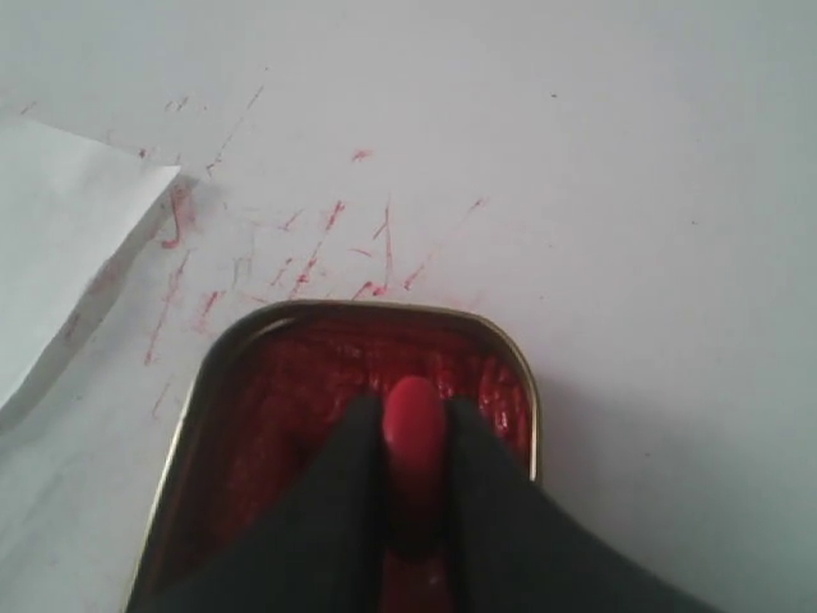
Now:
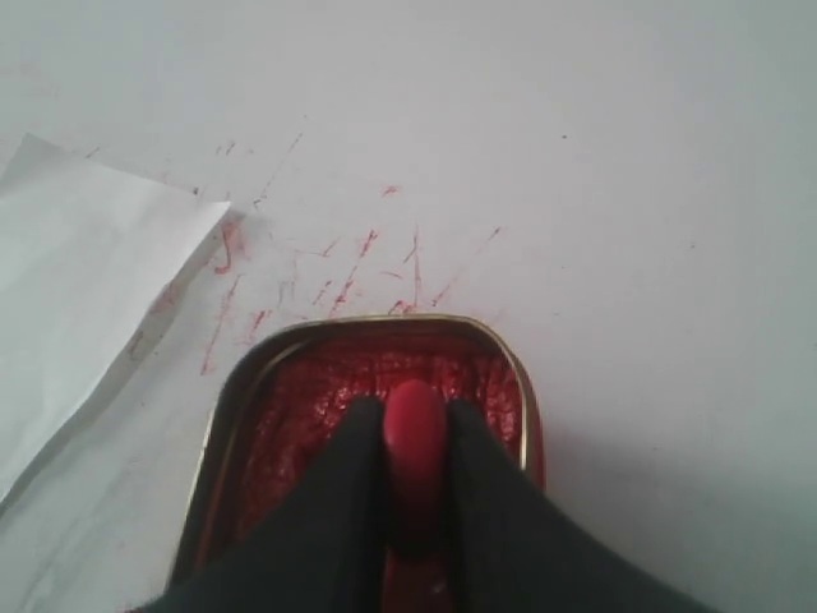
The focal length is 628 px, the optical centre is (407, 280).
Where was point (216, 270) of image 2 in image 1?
[163, 244]
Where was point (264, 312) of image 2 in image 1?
[217, 293]
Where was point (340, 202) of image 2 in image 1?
[303, 168]
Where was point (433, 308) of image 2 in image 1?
[406, 291]
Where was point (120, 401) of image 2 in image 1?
[54, 394]
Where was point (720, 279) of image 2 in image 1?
[723, 260]
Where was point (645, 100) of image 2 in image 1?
[644, 55]
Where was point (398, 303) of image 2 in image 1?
[367, 284]
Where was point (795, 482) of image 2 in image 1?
[802, 491]
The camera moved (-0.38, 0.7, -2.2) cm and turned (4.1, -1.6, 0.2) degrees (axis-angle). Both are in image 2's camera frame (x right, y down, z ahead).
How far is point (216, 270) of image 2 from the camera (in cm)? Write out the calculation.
Same point in image 1: (163, 244)
Lens distortion: small
Without the rotation = (163, 244) rotated by (-4.1, 1.6, -0.2) degrees = (183, 290)
Shift in x = 183 - 216 = -33 px
Pixels from centre = 183 - 407 = -224 px
Depth = (focal length × move right - pixels from centre × move ahead) / shift = (628 × (-0.38) - (-224) × (-2.2)) / (-33) = (-238.64 - 492.8) / (-33) = -731.44 / (-33) = 22.2 cm
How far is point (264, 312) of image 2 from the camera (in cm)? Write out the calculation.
Same point in image 1: (217, 293)
Lens distortion: small
Without the rotation = (217, 293) rotated by (-4.1, 1.6, -0.2) degrees = (235, 338)
Shift in x = 235 - 264 = -29 px
Pixels from centre = 235 - 407 = -172 px
Depth = (focal length × move right - pixels from centre × move ahead) / shift = (628 × (-0.38) - (-172) × (-2.2)) / (-29) = (-238.64 - 378.4) / (-29) = -617.04 / (-29) = 21.3 cm
